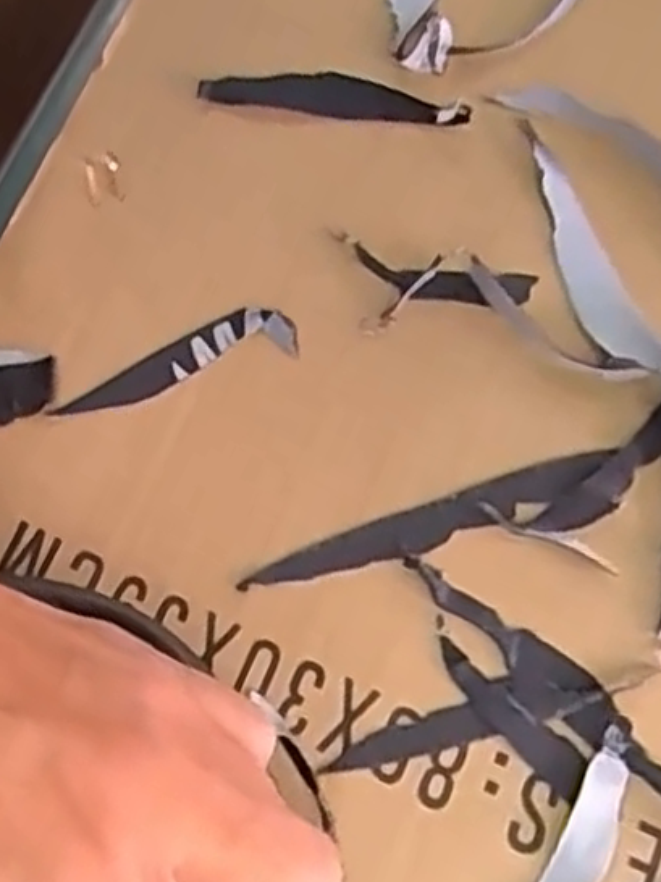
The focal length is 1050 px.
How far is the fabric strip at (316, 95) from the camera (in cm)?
31.9
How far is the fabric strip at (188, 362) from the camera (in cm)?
29.5
